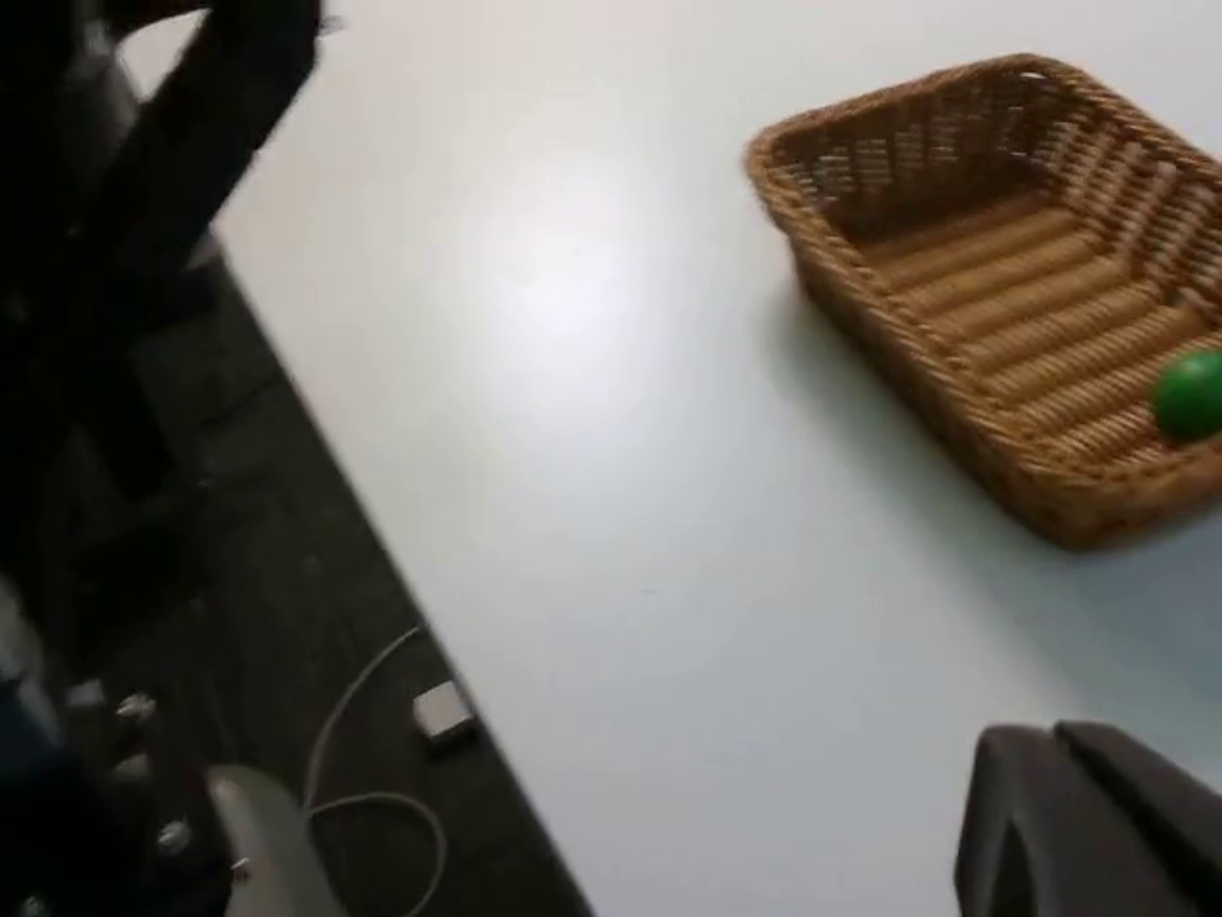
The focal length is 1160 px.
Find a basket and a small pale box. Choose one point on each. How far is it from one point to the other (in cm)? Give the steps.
Basket: at (900, 306), depth ≈ 51.0 cm
Small pale box: at (445, 715), depth ≈ 137.0 cm
Gap across the image ≈ 46.9 cm
Depth gap = 137.0 − 51.0 = 86.0 cm
Total distance = √(gap across the image² + depth gap²) = √(46.9² + 86.0²) = 98.0 cm
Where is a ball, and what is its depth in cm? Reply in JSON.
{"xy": [1192, 394], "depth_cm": 48.4}
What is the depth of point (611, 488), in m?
0.520
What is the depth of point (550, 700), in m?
0.447
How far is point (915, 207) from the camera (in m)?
0.639
